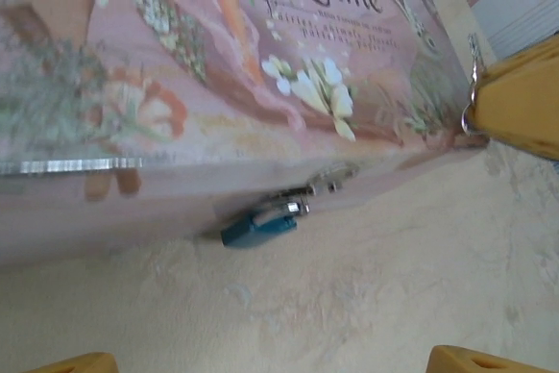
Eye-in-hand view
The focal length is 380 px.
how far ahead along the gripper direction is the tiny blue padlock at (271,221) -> 0.06 metres.
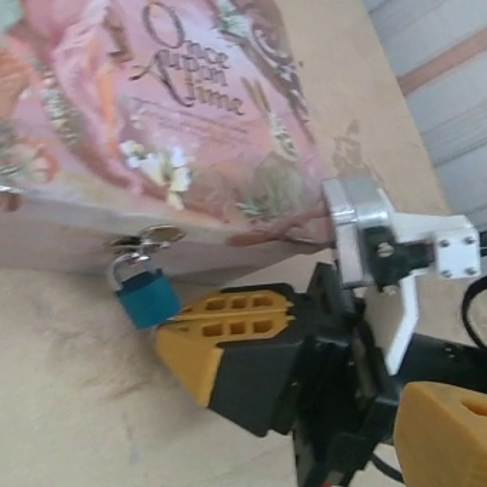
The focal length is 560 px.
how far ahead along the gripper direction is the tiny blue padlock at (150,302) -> 0.15 metres.
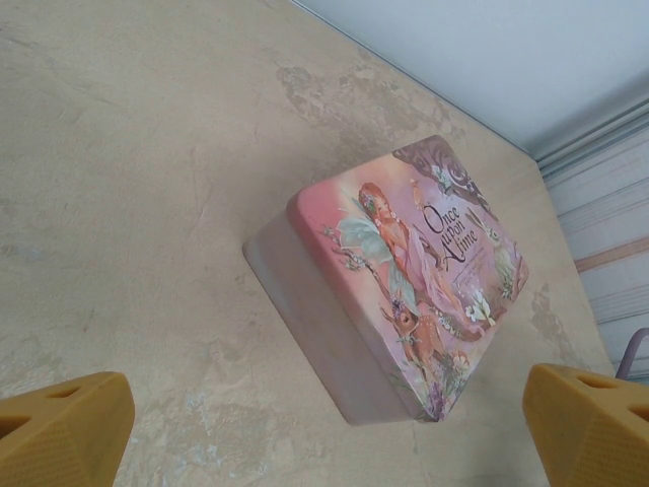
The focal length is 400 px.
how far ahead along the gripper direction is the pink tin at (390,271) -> 0.17 metres.
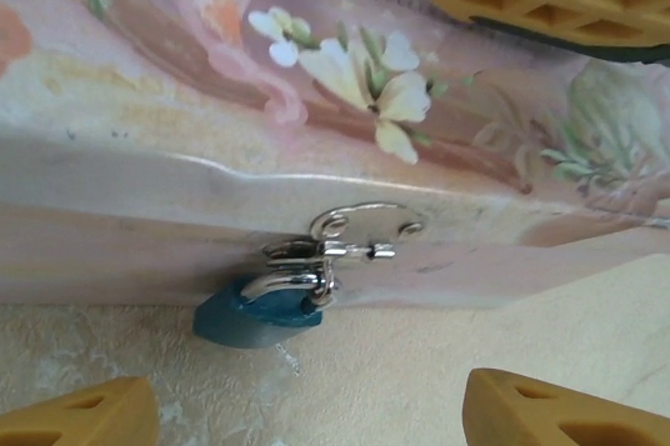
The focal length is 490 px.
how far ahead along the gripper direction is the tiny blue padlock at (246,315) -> 0.02 metres.
